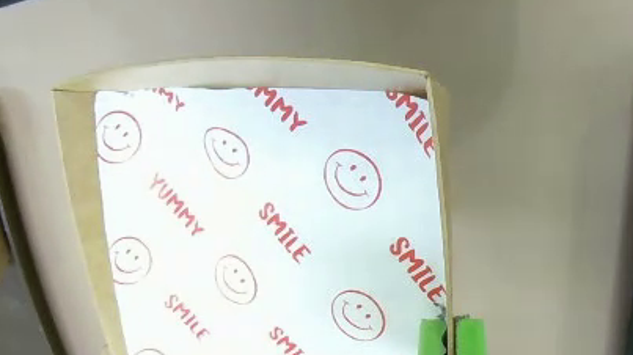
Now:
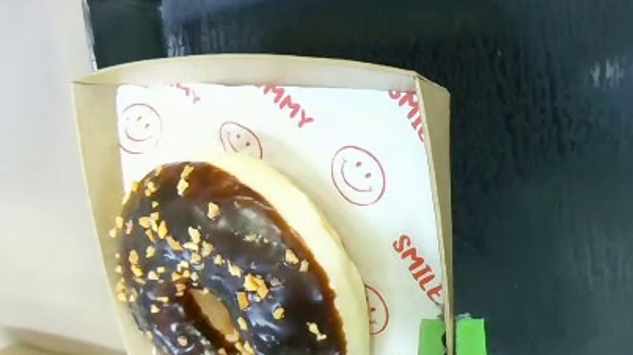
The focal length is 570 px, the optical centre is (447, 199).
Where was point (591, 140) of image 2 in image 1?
out of view
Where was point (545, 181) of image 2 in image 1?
out of view
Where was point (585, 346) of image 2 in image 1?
out of view
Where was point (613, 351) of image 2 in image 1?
out of view
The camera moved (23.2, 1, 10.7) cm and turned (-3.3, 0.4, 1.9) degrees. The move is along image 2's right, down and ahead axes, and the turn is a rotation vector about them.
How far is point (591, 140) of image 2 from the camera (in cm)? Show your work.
Same point in image 1: out of view, so can't triangulate
Depth by eye ~ 19.6 cm
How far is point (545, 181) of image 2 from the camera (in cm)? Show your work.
Same point in image 1: out of view, so can't triangulate
Depth by eye ~ 20.4 cm
